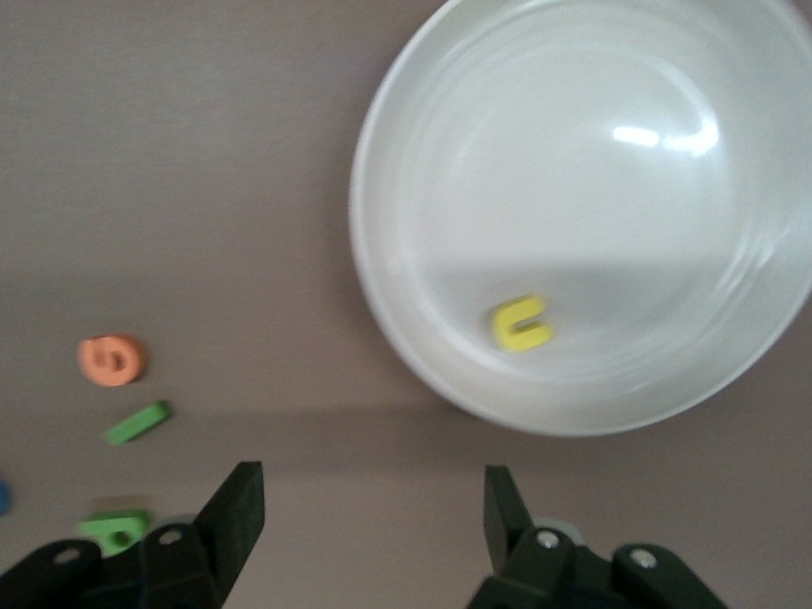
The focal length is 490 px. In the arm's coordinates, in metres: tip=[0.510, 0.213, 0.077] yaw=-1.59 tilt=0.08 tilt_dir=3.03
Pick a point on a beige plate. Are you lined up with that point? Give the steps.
Beige plate: pixel (381, 165)
Spot straight below the gripper: (386, 393)
Offset right in the image ≈ 0.001 m
Offset up in the image ≈ 0.108 m
Image right, in the arm's axes = (cos(yaw), sin(yaw)) = (cos(-1.59), sin(-1.59)) = (-0.019, -1.000)
Image up, in the arm's axes = (-sin(yaw), cos(yaw)) = (1.000, -0.019)
Move = offset right × image right + offset up × image up = 0.001 × (-0.019, -1.000) + 0.108 × (1.000, -0.019) = (0.108, -0.003) m
Target = tip + move = (0.510, 0.213) + (0.108, -0.003) = (0.618, 0.210) m
Distance to move = √(0.108² + (-0.003)²) = 0.108 m
Lined up (within 0.02 m)? 0.108 ≥ 0.02, so no
